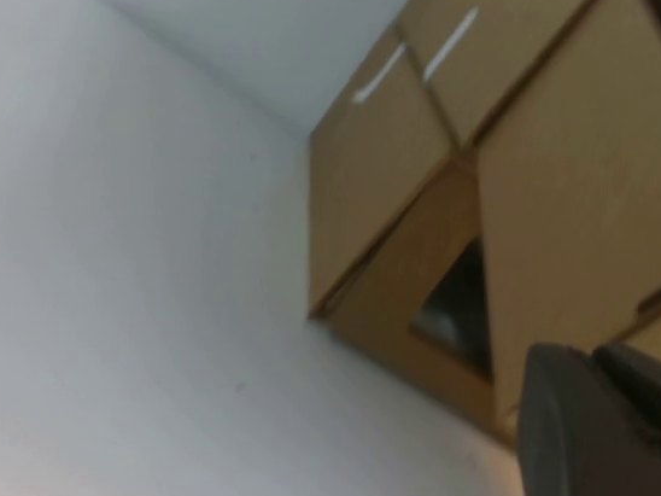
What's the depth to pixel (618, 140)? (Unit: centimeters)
~30.3 centimeters
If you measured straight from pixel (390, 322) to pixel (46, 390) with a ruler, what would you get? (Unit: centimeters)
~21.5 centimeters
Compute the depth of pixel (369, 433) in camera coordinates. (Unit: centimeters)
~39.7 centimeters
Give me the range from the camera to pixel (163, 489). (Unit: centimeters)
~28.0 centimeters
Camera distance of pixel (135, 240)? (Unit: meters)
~0.387 meters
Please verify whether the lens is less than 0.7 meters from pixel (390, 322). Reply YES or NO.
YES
